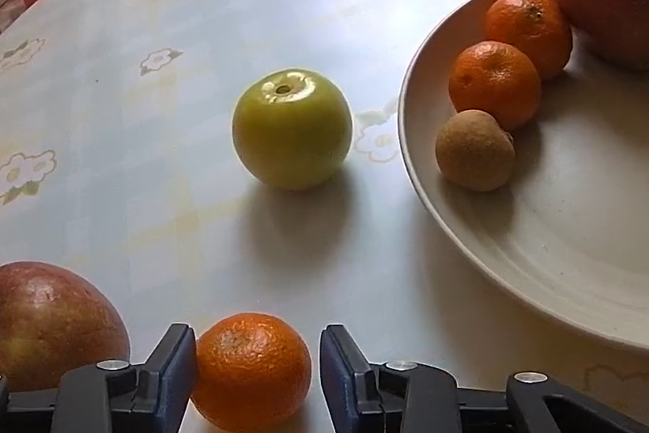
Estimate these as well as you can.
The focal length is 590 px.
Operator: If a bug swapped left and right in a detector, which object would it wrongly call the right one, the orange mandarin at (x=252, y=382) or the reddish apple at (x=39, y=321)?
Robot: the reddish apple
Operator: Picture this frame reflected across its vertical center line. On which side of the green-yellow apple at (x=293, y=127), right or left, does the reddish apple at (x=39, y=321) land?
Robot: right
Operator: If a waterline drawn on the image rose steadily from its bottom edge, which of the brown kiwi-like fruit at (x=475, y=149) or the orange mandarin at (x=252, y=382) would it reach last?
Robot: the brown kiwi-like fruit
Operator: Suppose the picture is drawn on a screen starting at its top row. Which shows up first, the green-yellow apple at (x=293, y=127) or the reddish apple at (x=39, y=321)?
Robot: the green-yellow apple
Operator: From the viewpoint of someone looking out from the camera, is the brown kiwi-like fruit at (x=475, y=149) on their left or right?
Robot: right
